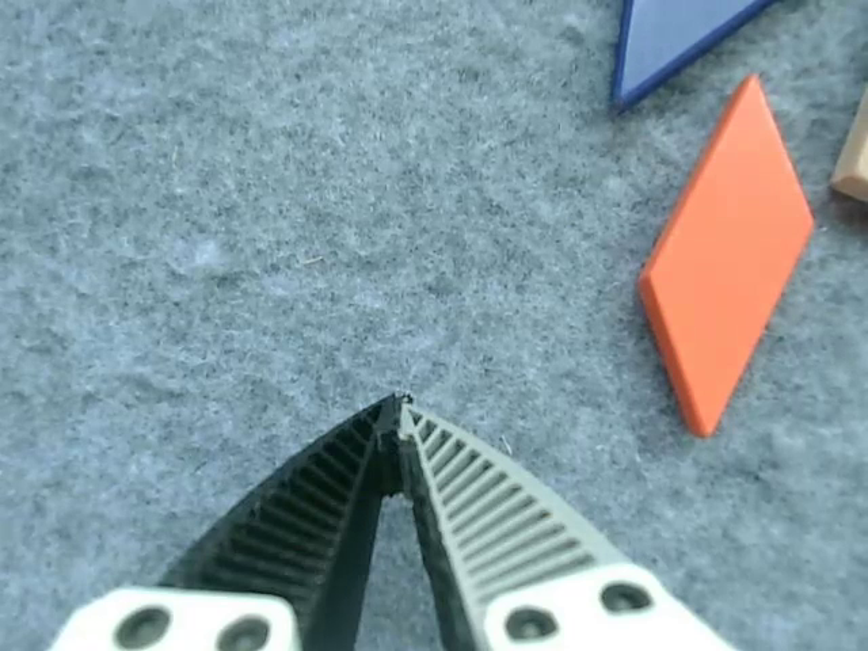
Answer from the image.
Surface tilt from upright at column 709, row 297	89°
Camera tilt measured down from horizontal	85°
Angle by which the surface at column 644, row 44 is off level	3°
